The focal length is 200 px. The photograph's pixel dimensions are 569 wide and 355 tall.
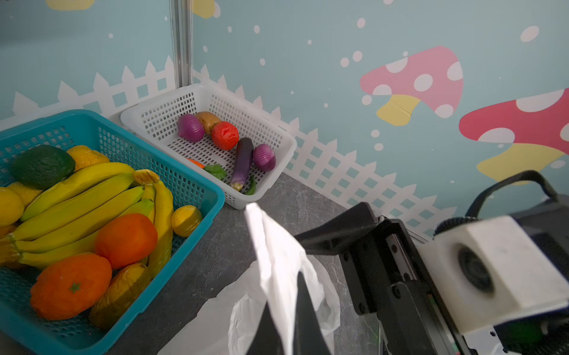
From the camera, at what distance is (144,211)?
35.5 centimetres

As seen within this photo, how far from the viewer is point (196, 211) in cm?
39.5

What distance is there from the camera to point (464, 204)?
0.52 metres

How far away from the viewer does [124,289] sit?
0.28 meters

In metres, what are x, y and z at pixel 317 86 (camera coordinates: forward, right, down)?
(0.485, 0.073, -0.194)

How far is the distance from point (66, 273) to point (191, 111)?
45.1 centimetres

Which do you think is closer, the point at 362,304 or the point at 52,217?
the point at 362,304

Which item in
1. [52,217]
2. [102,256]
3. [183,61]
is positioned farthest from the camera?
[183,61]

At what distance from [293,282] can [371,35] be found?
18.21 inches

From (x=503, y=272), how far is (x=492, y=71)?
1.459 ft

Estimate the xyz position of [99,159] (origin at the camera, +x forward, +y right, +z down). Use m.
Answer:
(0.394, -0.375, -0.021)

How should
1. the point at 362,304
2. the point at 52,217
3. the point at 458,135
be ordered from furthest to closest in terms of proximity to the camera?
the point at 458,135
the point at 52,217
the point at 362,304

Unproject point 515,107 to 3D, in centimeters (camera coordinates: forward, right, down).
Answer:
(37.4, 42.9, -11.2)

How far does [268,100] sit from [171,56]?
288mm

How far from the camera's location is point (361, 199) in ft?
2.07

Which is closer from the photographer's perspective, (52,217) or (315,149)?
(52,217)

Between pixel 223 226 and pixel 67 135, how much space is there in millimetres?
345

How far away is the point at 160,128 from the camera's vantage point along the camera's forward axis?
1.685ft

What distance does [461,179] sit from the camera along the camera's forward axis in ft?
1.59

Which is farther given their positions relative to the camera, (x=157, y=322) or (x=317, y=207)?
(x=317, y=207)

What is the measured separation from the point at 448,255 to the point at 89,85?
60.9 cm

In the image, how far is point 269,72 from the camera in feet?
1.67

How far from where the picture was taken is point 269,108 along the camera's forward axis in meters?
0.57
